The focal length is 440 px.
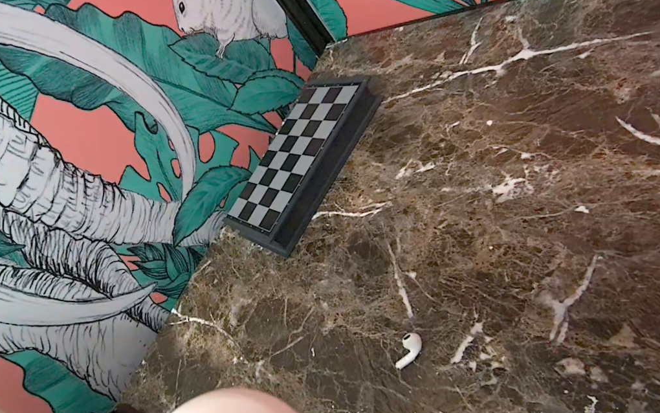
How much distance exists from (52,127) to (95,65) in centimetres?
10.5

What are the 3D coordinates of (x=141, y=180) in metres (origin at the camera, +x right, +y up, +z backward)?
(-0.294, 0.038, -0.633)

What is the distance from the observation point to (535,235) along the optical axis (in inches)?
16.17

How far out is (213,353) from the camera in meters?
0.543

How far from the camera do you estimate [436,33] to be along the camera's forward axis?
2.106 feet

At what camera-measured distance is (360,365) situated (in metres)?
0.427

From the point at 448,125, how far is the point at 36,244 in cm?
55.0

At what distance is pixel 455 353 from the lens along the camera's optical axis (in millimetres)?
390

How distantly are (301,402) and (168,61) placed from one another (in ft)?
1.639

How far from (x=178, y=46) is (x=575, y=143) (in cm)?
52.9

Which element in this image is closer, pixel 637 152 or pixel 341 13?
pixel 637 152

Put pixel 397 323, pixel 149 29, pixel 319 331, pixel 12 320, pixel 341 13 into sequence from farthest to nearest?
pixel 341 13, pixel 149 29, pixel 12 320, pixel 319 331, pixel 397 323

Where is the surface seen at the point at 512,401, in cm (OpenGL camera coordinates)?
(12.8, -13.3, -34.9)

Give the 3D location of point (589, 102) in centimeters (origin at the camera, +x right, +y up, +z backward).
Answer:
(22.4, 8.6, -45.5)

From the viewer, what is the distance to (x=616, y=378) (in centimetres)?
32.9

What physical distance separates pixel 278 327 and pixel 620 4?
458 millimetres

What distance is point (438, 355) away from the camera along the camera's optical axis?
396 mm

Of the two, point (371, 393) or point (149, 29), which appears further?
point (149, 29)

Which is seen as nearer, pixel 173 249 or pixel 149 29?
pixel 149 29

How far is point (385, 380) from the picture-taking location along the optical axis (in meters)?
0.407

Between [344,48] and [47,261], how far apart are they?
569mm

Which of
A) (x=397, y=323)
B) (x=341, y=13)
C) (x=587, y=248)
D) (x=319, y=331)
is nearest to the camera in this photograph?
(x=587, y=248)

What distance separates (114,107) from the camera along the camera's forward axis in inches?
23.29
